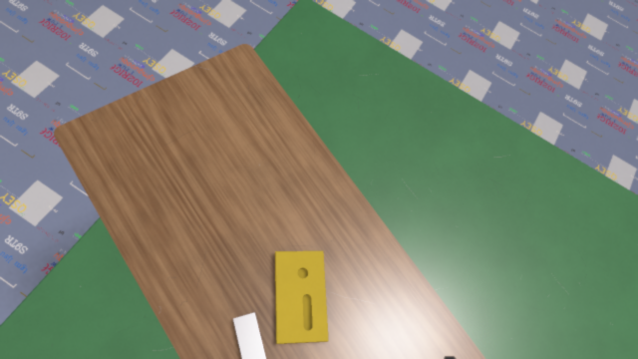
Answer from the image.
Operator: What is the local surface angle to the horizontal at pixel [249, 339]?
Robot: approx. 0 deg
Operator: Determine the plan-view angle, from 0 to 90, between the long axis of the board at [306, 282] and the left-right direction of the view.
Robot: approx. 87 deg
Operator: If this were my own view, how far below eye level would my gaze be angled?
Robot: approx. 65 deg
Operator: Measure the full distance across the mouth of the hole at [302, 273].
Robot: approx. 1 cm
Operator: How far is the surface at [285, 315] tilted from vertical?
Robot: approx. 90 deg
